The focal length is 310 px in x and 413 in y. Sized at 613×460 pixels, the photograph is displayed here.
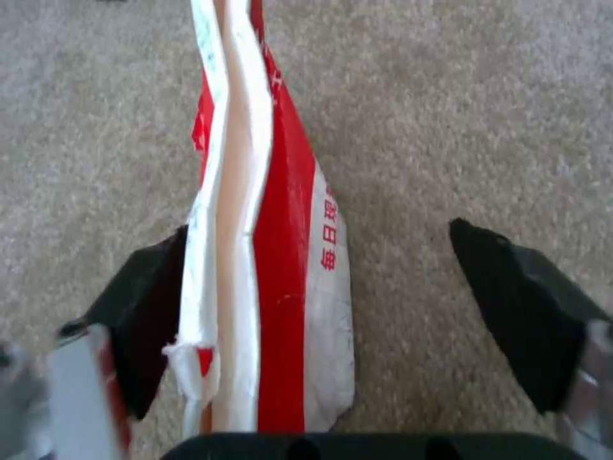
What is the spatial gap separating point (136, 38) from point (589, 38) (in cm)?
27.2

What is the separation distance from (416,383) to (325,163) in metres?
0.088

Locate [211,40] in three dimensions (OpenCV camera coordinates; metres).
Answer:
(-0.026, -0.039, 0.084)

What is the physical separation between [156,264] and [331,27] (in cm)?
15.3

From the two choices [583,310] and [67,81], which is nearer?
[583,310]

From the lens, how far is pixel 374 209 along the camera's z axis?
0.490 feet

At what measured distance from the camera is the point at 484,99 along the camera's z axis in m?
0.153

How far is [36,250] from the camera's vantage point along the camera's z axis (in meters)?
0.177

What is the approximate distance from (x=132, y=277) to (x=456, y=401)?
11.9 cm

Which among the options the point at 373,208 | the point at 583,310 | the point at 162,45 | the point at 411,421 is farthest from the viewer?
the point at 162,45

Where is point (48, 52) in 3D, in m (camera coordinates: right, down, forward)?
(-0.200, -0.104, 0.240)

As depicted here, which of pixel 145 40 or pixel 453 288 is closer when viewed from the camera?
pixel 453 288

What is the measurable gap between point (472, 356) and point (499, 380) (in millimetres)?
11

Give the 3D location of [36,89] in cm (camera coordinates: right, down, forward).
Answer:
(-19.8, -7.8, 22.7)

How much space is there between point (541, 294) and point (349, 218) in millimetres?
82

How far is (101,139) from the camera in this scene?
197 mm

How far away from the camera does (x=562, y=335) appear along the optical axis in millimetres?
76

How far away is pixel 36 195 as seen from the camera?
0.628ft

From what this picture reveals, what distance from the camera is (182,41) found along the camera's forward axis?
0.213 m

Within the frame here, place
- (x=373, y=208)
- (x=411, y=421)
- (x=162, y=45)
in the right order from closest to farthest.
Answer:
1. (x=411, y=421)
2. (x=373, y=208)
3. (x=162, y=45)

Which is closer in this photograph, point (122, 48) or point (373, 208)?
point (373, 208)

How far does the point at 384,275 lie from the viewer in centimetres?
14.0

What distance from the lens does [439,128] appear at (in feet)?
0.506
